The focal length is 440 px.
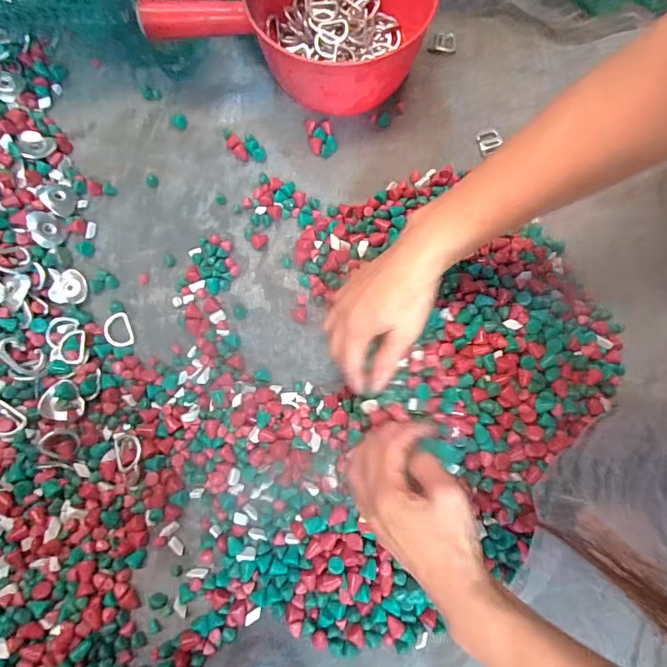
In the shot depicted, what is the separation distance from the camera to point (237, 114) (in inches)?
19.43

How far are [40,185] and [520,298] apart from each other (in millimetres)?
484

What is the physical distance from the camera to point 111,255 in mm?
446

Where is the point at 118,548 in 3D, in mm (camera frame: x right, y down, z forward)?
(-185, 185, 379)

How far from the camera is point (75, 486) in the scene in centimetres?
37.9

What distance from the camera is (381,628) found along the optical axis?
368 mm

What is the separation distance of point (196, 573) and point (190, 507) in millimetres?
55

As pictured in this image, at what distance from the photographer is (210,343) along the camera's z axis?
42.6cm

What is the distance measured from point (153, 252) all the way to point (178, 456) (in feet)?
0.668

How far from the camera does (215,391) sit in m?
0.416

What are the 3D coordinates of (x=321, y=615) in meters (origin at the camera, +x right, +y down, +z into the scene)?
(-0.010, 0.238, 0.372)

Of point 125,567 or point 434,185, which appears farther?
point 434,185

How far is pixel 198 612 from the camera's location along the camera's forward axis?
37.8 cm

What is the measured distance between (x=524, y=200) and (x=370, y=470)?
0.714 feet

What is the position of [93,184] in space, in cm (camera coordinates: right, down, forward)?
(-24.8, -15.4, 45.6)

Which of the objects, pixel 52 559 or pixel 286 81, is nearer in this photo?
pixel 52 559

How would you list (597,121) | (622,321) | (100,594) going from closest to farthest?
(597,121) → (100,594) → (622,321)

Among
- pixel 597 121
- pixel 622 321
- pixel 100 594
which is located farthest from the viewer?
pixel 622 321

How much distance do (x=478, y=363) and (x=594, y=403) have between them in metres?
0.122

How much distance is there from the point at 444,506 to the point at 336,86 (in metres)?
0.390

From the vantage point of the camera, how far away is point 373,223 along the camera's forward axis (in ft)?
1.464

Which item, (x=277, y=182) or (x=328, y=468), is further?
(x=277, y=182)

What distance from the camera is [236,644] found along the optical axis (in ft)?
1.195
